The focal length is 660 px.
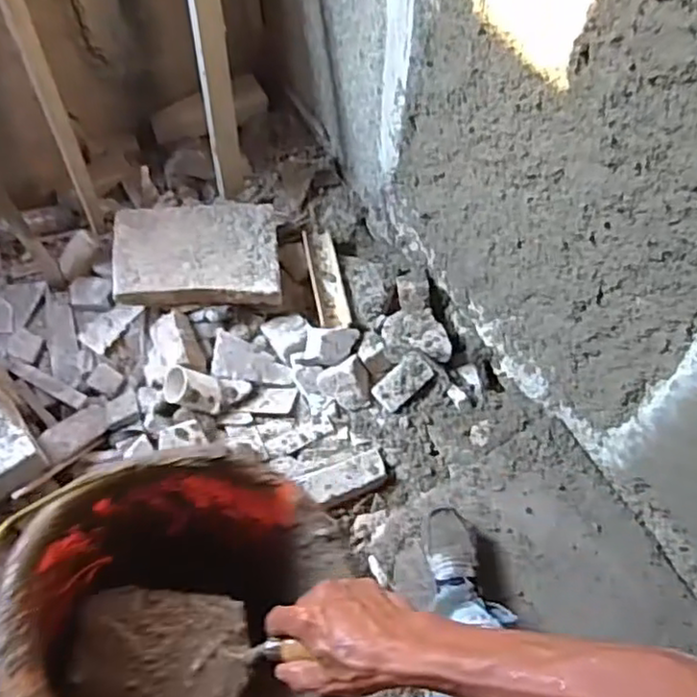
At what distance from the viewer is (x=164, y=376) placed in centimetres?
156.9

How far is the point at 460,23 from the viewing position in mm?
1068

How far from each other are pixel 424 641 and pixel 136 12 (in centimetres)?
160.5

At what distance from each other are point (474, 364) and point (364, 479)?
391 mm

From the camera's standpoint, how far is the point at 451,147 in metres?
1.284

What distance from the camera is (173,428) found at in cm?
150.6

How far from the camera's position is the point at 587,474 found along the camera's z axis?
54.33 inches

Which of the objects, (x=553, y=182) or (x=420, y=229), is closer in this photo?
(x=553, y=182)

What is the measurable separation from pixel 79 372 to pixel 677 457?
4.339ft

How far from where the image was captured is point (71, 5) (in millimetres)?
1482

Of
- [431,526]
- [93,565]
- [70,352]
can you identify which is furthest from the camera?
[70,352]

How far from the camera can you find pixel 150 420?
153.6cm

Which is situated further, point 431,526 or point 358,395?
point 358,395

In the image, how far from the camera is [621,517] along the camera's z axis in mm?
1343

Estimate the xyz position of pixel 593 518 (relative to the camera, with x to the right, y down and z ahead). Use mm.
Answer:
(503, 349, 1347)

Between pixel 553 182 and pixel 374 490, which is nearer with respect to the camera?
pixel 553 182

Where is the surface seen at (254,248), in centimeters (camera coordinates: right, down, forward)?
(-23.0, -24.7, 161.7)

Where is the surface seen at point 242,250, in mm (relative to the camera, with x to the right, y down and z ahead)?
(-261, -242, 1615)

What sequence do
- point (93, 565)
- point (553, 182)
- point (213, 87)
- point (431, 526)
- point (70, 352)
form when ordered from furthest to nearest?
point (70, 352)
point (213, 87)
point (431, 526)
point (553, 182)
point (93, 565)

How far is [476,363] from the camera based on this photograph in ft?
5.233

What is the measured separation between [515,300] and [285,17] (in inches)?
40.78

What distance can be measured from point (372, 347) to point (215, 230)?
0.488 meters

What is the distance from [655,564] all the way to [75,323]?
1.444 m
